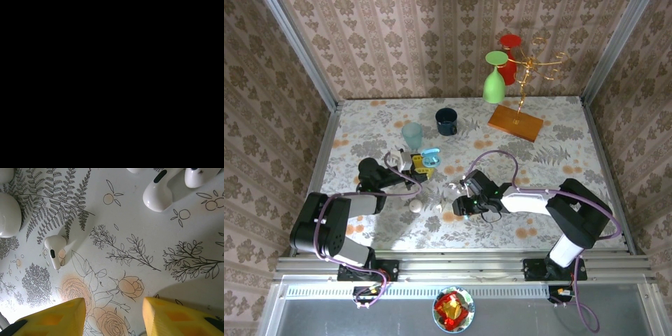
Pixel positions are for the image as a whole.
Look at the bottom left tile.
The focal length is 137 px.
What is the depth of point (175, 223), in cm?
8.0
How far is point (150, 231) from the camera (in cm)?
8.7
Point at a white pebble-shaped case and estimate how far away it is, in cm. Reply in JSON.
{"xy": [8, 213], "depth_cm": 14.3}
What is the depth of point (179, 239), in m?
0.079
